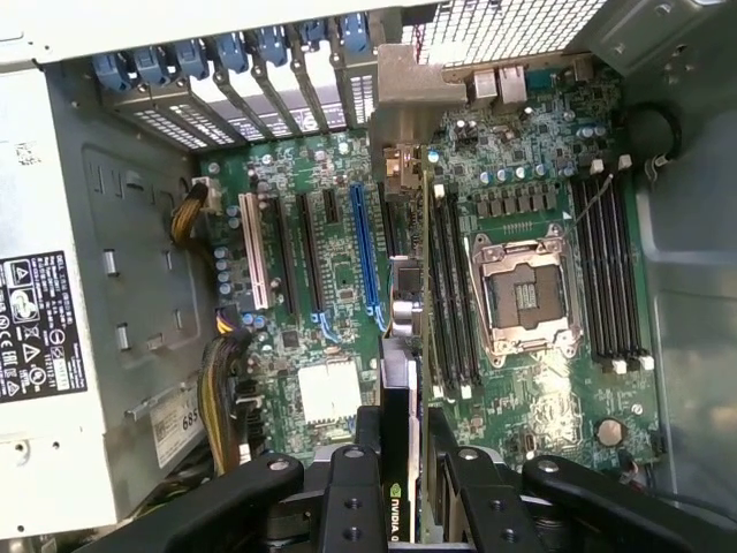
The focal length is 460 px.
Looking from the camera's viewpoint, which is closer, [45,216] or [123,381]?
[45,216]

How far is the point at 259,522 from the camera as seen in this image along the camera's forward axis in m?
0.101

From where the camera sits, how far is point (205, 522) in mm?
87

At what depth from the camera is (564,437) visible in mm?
348

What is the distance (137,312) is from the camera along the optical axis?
0.246 m

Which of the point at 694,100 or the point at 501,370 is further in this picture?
the point at 501,370

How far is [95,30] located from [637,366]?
1.251 feet

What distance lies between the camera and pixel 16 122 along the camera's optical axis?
0.649 ft

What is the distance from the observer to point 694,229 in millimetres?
289

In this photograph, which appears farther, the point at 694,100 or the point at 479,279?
the point at 479,279

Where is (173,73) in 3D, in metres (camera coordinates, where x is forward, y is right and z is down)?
(0.231, -0.100, -0.106)

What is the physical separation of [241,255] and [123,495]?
0.581 feet

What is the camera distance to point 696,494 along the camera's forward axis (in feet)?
1.052

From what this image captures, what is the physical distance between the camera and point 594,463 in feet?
1.145

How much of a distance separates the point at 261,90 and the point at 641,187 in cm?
27.8

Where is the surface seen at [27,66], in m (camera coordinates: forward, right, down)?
(0.196, -0.149, -0.093)

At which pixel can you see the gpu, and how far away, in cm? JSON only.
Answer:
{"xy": [400, 398], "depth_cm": 14.7}

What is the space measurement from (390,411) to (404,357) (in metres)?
0.019
